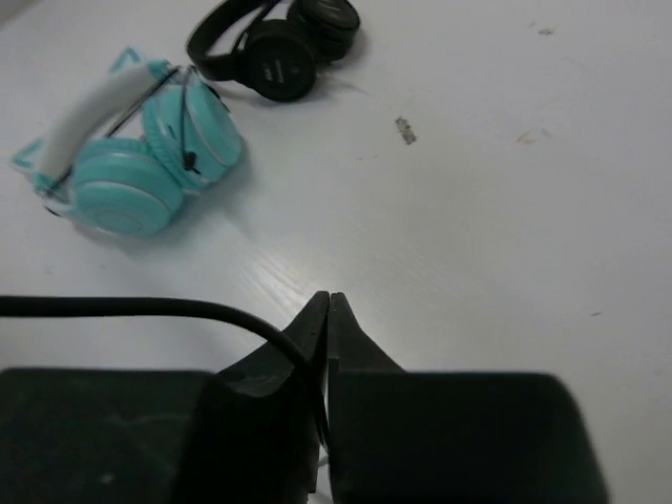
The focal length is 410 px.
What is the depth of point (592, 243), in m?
0.29
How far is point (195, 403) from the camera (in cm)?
3.2
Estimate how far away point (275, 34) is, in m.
0.34
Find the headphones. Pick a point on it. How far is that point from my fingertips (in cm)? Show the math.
Where the fingertips would meet: at (328, 302), depth ≈ 14.9 cm
Headphones: at (280, 53), depth ≈ 35.2 cm
Ahead = object depth - fingertip depth = 35.2 - 14.9 = 20.3 cm
Right of the fingertips ≈ -4.9 cm
Down from the fingertips ≈ -18.7 cm
Distance = sqrt(ahead^2 + right^2 + down^2) = sqrt(20.3^2 + (-4.9)^2 + (-18.7)^2) = 28.0 cm
